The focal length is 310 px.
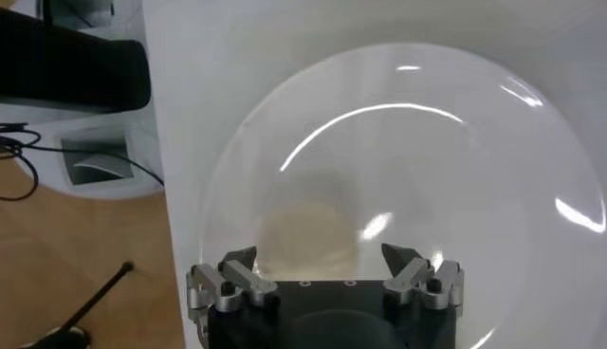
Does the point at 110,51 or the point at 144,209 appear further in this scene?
the point at 144,209

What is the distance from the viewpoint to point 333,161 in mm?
255

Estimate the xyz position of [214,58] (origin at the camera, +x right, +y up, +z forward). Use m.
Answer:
(-0.077, 0.104, 0.264)

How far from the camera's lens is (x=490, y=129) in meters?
0.247

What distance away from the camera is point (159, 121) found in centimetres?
26.8

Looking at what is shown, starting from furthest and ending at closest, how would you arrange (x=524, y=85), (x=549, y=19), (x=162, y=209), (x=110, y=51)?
(x=162, y=209), (x=110, y=51), (x=549, y=19), (x=524, y=85)

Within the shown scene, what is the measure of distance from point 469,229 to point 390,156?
3.50 inches

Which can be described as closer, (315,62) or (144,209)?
(315,62)

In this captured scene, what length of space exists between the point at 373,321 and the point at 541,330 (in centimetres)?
21.3

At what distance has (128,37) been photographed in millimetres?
759

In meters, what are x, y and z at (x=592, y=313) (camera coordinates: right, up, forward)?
(0.229, -0.106, 0.248)

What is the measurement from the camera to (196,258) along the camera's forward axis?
0.270 metres

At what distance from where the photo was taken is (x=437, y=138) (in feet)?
0.826

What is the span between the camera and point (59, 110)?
747 millimetres

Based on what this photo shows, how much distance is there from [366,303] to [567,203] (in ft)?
0.677

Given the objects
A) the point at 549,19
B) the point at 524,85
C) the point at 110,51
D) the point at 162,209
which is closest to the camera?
the point at 524,85

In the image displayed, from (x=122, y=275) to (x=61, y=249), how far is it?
242 millimetres

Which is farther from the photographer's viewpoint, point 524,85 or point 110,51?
point 110,51

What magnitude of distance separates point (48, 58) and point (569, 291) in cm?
85.7

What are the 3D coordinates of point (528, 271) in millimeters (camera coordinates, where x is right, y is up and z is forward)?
(183, -75, 254)

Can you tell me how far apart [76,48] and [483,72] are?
768 mm

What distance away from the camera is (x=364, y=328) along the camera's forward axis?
0.425 ft

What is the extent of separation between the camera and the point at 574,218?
0.246 m
